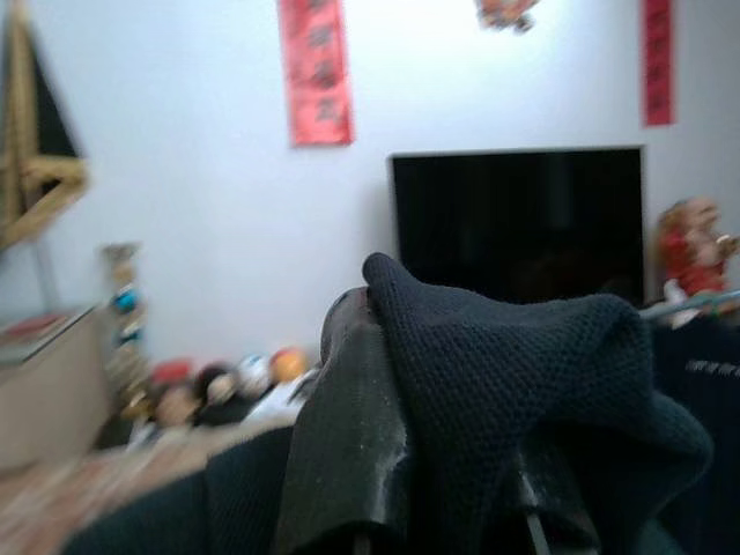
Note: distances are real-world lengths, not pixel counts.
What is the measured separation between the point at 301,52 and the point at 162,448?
1.013 m

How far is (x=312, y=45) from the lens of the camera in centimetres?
124.8

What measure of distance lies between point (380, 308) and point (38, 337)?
96.6 centimetres

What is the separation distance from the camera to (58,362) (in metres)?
0.872

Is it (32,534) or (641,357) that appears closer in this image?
(641,357)

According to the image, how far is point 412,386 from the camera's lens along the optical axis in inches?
2.39

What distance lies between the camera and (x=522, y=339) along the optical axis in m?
0.061

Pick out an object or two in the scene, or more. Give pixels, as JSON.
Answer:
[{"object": "dark TV", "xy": [520, 219]}]

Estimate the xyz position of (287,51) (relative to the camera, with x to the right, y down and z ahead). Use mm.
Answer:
(-234, -587, 1232)

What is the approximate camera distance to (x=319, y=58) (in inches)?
49.51

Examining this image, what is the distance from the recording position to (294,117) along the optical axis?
4.136ft

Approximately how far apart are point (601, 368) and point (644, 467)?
0.77 inches

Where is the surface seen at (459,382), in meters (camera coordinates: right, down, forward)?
(0.010, 0.014, 0.058)

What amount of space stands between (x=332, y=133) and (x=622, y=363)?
130.7 centimetres

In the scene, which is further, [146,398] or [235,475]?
[146,398]

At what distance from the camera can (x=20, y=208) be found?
1.027 meters

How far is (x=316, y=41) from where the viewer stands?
1.249 metres

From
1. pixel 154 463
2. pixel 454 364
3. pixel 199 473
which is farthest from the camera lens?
pixel 154 463
